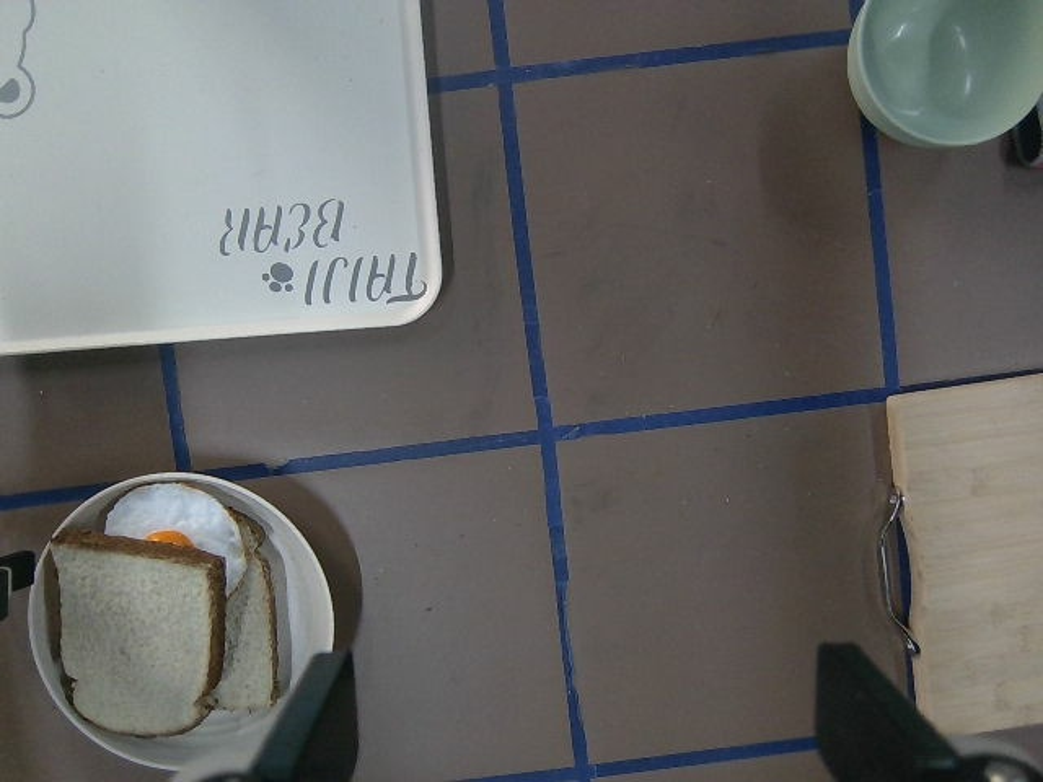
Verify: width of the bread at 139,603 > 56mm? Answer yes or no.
yes

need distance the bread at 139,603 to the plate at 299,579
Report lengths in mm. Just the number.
97

